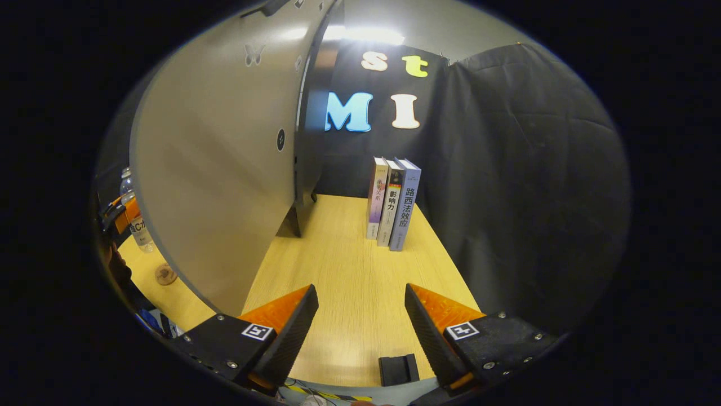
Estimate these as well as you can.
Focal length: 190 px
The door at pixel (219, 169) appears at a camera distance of 11.9 cm.
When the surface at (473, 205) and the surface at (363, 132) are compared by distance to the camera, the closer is the surface at (473, 205).
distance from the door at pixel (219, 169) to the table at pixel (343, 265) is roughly 32.6 cm
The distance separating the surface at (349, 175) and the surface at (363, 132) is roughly 27.0 cm.
